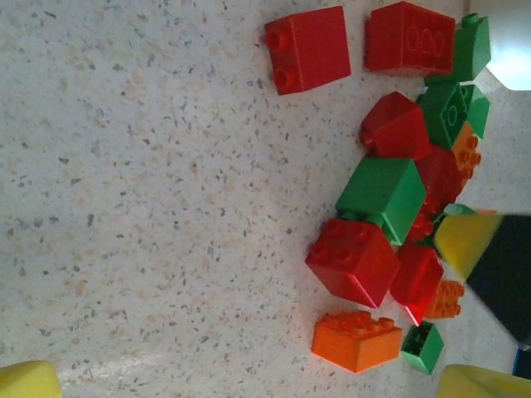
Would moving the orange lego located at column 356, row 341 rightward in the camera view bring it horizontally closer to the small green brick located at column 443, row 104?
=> Yes
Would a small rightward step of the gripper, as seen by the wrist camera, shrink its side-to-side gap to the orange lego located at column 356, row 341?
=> Yes
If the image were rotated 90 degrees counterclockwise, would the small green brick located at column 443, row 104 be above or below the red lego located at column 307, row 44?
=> Above
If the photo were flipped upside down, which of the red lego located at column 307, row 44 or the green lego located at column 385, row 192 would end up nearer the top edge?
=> The green lego
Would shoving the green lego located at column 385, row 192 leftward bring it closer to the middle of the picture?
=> Yes
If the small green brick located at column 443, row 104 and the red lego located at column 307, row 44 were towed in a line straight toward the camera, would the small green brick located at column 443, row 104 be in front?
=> No
